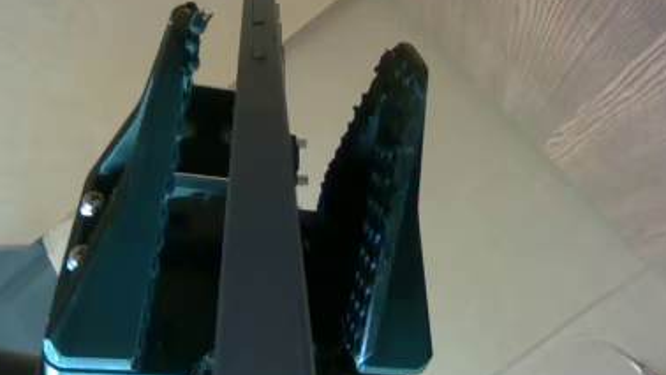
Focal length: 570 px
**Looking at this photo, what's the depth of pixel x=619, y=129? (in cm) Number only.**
61.5

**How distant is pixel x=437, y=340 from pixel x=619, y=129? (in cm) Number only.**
45.8

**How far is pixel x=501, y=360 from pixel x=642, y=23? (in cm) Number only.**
60.7

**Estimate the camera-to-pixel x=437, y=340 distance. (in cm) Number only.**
93.3

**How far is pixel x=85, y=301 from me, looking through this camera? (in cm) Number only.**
12.0

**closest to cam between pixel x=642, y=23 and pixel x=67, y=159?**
pixel x=642, y=23

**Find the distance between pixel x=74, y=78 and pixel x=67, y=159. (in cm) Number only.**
19.4

